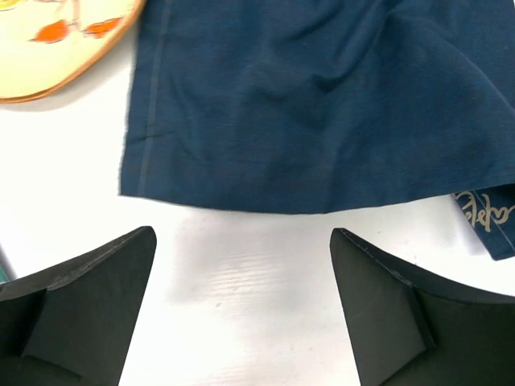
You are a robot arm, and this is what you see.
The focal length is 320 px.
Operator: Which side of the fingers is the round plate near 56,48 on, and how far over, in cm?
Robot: 14.4 centimeters left.
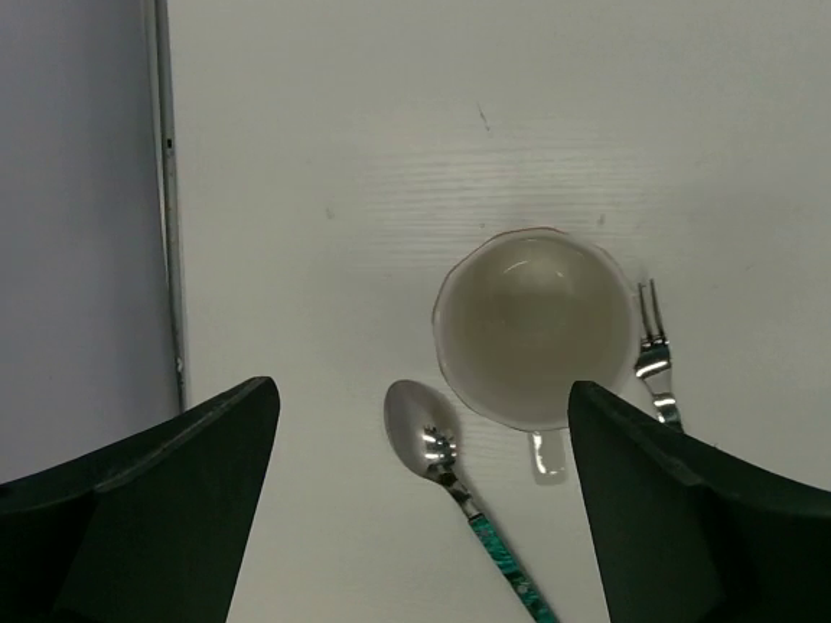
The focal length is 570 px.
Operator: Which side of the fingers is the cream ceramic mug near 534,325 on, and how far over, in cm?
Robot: 4.4 centimeters right.
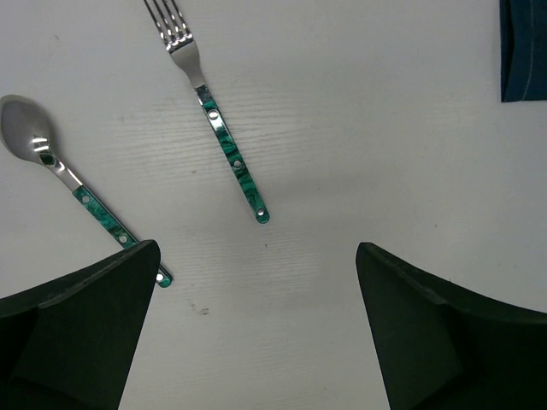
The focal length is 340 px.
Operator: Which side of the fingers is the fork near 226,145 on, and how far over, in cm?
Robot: 3.2 centimeters left.
